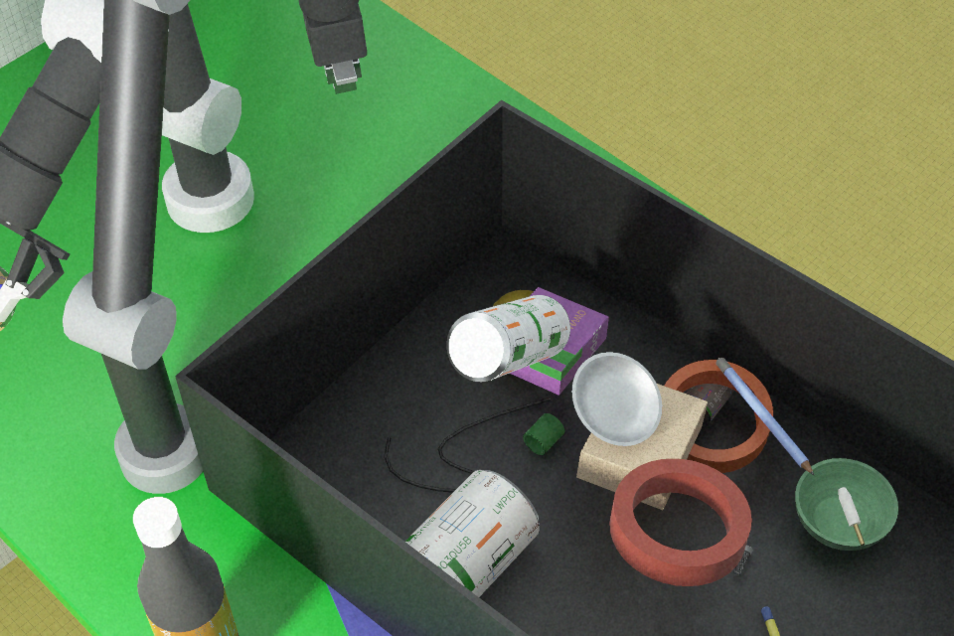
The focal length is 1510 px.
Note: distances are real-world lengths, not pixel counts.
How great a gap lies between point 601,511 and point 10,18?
846 mm

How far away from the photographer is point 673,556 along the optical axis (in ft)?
3.654

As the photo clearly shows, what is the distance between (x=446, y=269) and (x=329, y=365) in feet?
0.528

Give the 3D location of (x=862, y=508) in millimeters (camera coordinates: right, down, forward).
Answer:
(328, 162, 1288)

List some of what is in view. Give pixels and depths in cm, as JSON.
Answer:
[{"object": "can", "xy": [508, 337], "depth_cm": 113.4}, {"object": "cap", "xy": [544, 433], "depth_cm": 131.6}]

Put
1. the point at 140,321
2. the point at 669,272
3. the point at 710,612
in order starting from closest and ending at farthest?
the point at 140,321
the point at 710,612
the point at 669,272

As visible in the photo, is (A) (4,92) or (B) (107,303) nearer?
(B) (107,303)

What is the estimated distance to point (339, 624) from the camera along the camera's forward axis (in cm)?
123.7

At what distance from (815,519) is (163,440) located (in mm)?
557

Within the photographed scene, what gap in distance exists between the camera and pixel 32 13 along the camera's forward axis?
164.3 centimetres

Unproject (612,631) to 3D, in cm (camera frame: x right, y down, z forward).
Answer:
(11.0, 25.4, 122.6)

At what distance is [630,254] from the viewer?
137.6 centimetres

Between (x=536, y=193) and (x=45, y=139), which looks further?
(x=536, y=193)

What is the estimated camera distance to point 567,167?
1.355 metres

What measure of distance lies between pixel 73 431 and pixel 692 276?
570mm

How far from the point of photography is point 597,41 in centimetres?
284.8

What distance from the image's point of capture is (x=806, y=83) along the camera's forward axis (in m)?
2.769

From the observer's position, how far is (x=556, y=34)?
2.862 metres
